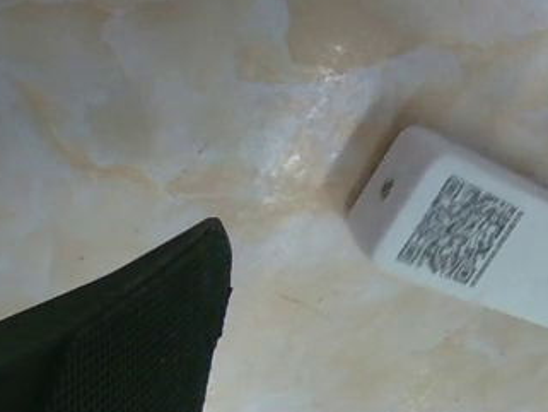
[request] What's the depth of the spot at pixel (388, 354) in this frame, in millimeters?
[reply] About 234 mm
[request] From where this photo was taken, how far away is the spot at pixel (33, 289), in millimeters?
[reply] About 191 mm
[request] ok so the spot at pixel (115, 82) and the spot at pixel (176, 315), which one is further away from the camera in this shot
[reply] The spot at pixel (115, 82)
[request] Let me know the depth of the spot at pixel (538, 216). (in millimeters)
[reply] About 195 mm
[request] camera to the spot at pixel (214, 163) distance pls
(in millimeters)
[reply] About 184 mm
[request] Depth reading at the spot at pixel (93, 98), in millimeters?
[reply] About 170 mm
